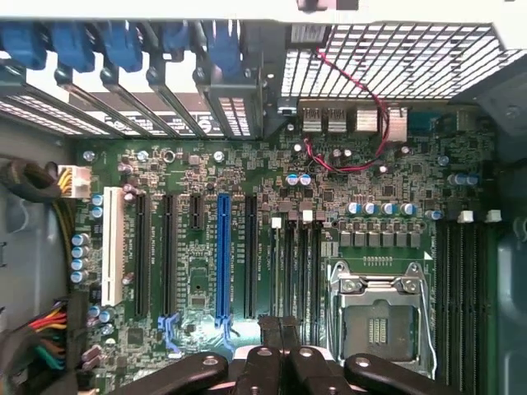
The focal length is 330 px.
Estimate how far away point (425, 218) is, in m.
0.246
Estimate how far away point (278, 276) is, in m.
0.244
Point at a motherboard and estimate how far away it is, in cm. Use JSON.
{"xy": [209, 238], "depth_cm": 24.7}
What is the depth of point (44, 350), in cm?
20.8
